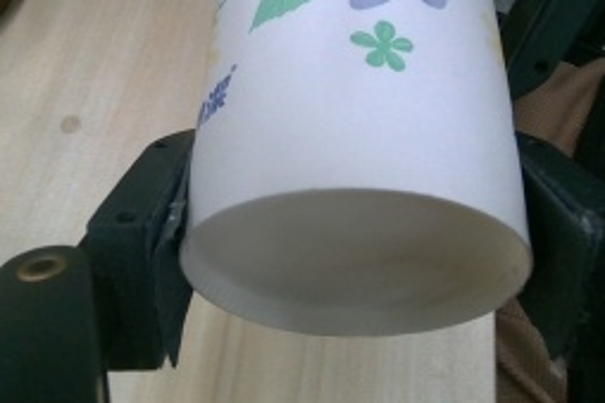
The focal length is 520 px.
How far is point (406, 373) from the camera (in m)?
0.157
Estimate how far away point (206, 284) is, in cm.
7.9
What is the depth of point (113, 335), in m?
0.070
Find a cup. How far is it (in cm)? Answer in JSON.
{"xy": [363, 87], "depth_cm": 6.1}
